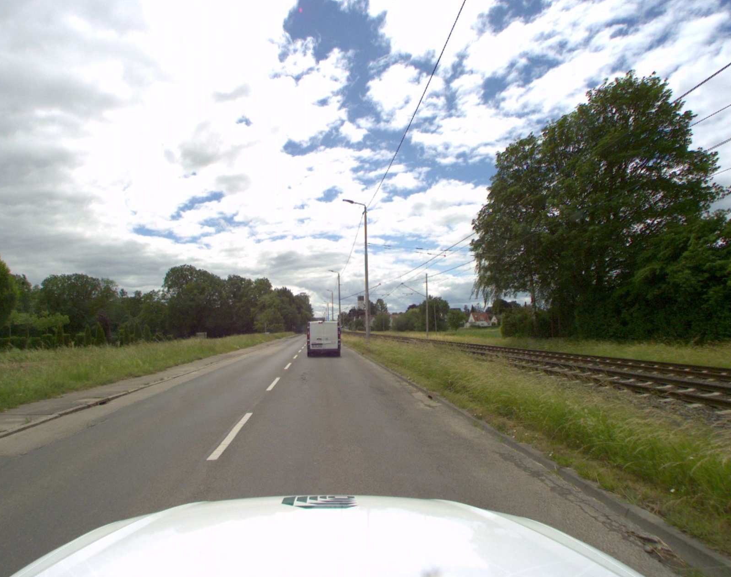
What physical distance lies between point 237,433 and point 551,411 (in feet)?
14.1

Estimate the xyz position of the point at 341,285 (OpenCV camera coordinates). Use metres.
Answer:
(-3.58, -0.32, 59.05)

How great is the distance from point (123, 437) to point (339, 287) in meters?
53.0

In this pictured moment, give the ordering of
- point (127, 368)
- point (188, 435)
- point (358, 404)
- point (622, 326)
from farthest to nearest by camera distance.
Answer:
point (622, 326) > point (127, 368) > point (358, 404) > point (188, 435)

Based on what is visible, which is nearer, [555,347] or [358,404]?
[358,404]

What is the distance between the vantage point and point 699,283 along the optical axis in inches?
964

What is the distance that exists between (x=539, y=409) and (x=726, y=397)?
6787 mm

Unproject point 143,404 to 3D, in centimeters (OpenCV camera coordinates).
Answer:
(-491, 252, 904)

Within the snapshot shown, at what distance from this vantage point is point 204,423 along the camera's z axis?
22.6 ft

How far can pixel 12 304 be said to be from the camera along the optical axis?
18350mm

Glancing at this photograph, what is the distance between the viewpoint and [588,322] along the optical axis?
3552cm

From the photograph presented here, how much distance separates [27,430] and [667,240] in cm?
2988

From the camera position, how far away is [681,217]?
99.6ft

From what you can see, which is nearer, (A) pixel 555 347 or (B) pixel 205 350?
(B) pixel 205 350

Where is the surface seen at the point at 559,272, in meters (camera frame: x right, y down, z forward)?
(12.60, -0.90, 31.81)

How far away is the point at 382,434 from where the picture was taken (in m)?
6.40

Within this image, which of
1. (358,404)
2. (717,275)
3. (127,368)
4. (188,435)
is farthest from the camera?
(717,275)

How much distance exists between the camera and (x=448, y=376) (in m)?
9.77

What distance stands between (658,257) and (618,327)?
5850mm

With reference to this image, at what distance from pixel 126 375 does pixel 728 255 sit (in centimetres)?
2869

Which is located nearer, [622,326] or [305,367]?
[305,367]

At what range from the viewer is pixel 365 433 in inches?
249

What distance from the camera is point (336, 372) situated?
15405 mm
